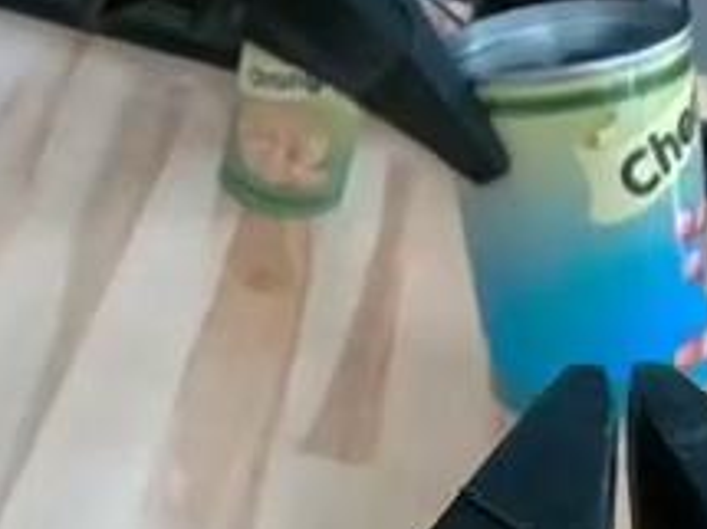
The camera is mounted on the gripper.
### How much more depth does the spot at pixel [468, 399] have than the spot at pixel [649, 126] (millimetres)? A rough figure will do.
Around 256 mm, I think.

### How far is the spot at pixel [609, 244] to the spot at pixel [665, 205] (millimetres)? A rough figure will do.
About 17 mm apart.

### If I'm looking through this camera, how far away is the spot at pixel [550, 524] (millimetres)? A rough figure will do.
Somewhere near 71 mm.

### Length of the straight line joining the spot at pixel [468, 399] and the spot at pixel [320, 31] (millimetres)? A rough figure will do.
approx 285 mm

### depth of the spot at pixel [320, 31]
Answer in millimetres. A rough figure will do.
Close to 247 mm.

### How far off is the spot at pixel [609, 244] from whoever took this picture (millimetres)? A rough figure will do.
The depth is 254 mm.

